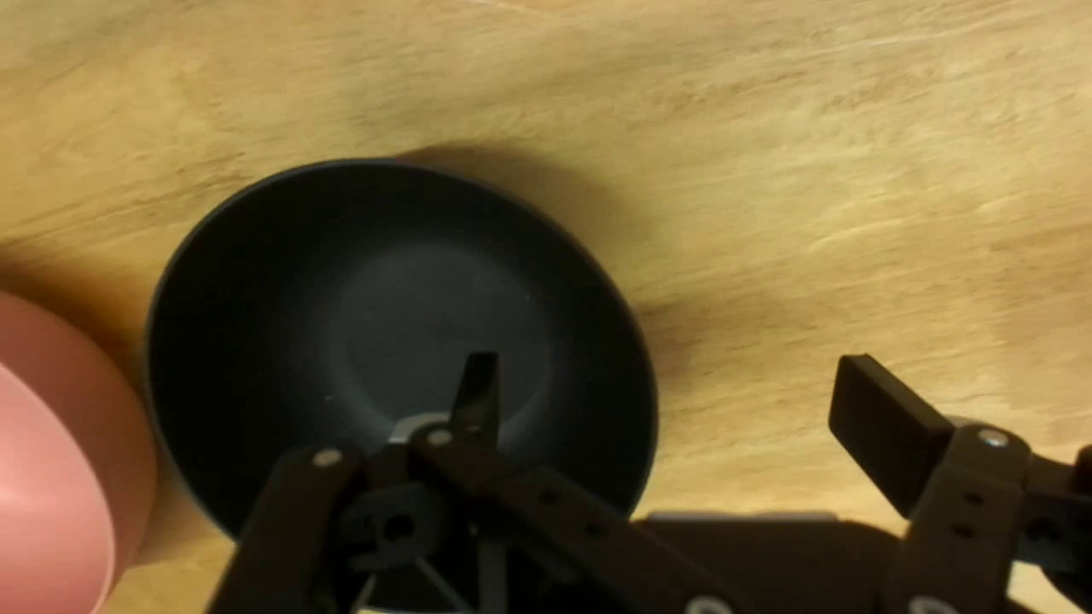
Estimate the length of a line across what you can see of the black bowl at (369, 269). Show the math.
Actual size: about 16.6 cm
Opposite edges: (146, 358), (635, 326)
Size in pixels = sqrt((635 - 146)^2 + (358 - 326)^2) = 490 px
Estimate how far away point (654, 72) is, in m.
0.228
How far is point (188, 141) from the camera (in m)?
0.247
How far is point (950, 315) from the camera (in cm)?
25.3
